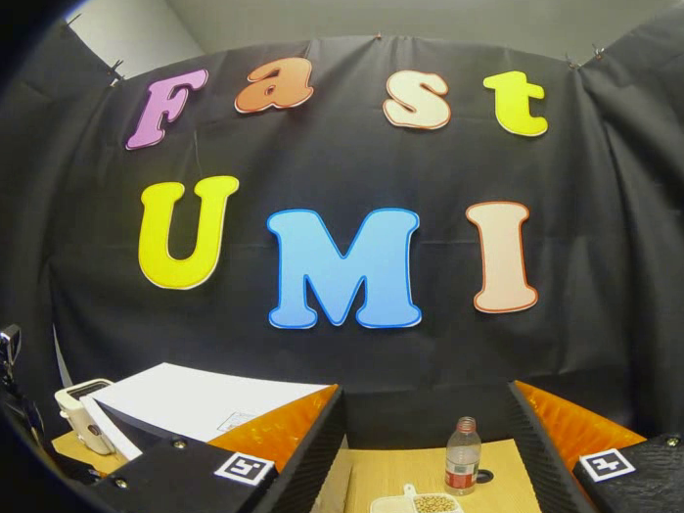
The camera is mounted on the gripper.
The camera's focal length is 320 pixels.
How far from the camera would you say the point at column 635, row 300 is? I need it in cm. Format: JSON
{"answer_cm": 52.7}

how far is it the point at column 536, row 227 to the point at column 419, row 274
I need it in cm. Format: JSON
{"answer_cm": 33.6}

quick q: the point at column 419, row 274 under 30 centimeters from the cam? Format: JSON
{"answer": false}

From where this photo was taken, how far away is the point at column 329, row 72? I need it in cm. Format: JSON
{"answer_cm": 76.7}

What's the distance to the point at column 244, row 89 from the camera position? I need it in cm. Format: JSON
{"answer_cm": 76.8}

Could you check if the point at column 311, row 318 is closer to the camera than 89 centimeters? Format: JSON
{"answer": true}

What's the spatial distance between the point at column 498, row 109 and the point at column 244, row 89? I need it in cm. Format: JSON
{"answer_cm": 73.9}

